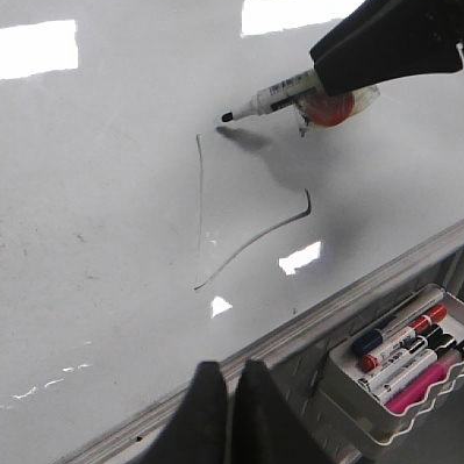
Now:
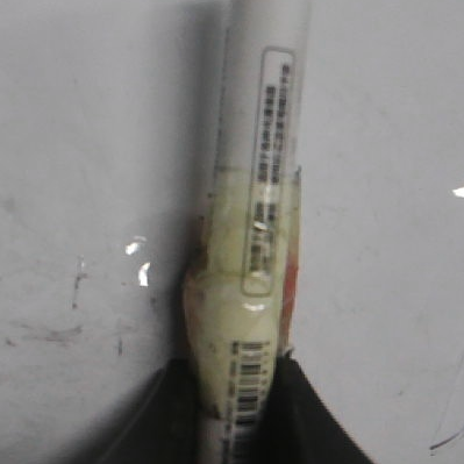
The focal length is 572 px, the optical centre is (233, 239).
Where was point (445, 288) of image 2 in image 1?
[178, 208]
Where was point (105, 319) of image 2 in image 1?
[16, 235]
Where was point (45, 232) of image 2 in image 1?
out of view
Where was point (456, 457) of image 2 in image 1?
[206, 288]
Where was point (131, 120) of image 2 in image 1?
[9, 147]
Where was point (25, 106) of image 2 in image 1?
out of view
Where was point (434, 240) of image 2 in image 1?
[165, 187]
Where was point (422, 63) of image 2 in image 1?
[137, 110]
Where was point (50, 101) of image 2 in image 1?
out of view
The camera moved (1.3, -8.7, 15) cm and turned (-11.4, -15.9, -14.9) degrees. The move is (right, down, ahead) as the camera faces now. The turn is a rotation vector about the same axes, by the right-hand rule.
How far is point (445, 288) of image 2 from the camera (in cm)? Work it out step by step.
Match in image 1: (178, 208)
Lens distortion: small
Without the rotation = (178, 208) rotated by (11.4, 15.9, 14.9) degrees = (363, 98)
Parallax in y = 98 - 288 = -190 px
Pixels from centre = 98 - 239 = -141 px
Depth = (focal length · move down - pixels from centre · move ahead) / parallax = (572 · (-8.7) - (-141) · 15) / (-190) = (-4976.4 - (-2115)) / (-190) = -2861.4 / (-190) = 15.1 cm
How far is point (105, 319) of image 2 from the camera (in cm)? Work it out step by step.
Match in image 1: (16, 235)
Lens distortion: small
Without the rotation = (16, 235) rotated by (11.4, 15.9, 14.9) degrees = (202, 90)
Parallax in y = 90 - 319 = -229 px
Pixels from centre = 90 - 239 = -149 px
Depth = (focal length · move down - pixels from centre · move ahead) / parallax = (572 · (-8.7) - (-149) · 15) / (-229) = (-4976.4 - (-2235)) / (-229) = -2741.4 / (-229) = 12.0 cm
